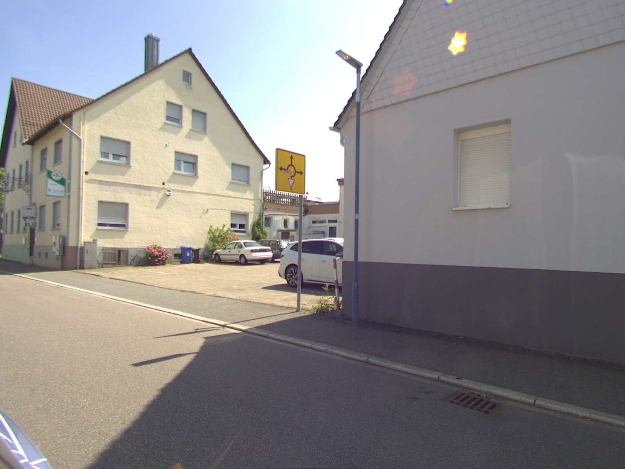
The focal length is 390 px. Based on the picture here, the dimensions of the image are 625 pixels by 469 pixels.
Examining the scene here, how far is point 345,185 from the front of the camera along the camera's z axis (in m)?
7.87

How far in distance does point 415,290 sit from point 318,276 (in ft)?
17.8

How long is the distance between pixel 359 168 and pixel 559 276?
12.2 feet

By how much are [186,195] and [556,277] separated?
2345cm

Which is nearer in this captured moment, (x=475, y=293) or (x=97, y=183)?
(x=475, y=293)

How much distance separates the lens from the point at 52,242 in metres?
22.8

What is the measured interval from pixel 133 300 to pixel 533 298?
9.49m

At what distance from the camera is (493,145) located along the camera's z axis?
19.9ft

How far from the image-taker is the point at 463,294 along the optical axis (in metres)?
6.12

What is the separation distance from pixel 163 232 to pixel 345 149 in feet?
63.1

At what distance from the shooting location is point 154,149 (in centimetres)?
2391

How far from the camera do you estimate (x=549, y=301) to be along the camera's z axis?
5305 millimetres

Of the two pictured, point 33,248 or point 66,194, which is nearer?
point 66,194

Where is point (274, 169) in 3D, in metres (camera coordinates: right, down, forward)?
(-0.73, -1.21, 7.50)

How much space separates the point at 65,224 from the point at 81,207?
1239mm

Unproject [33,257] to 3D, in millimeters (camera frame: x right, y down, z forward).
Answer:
(-18813, 1530, 26428)

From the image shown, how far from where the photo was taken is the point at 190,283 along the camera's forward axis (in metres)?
14.7

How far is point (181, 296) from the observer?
1115 cm

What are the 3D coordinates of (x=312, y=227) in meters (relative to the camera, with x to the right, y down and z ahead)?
(0.00, -0.59, 32.99)

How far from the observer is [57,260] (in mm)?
21889

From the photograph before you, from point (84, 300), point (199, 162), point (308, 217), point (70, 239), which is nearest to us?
point (84, 300)

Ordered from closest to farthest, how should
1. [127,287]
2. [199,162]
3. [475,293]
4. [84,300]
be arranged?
[475,293] < [84,300] < [127,287] < [199,162]

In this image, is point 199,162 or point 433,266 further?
point 199,162
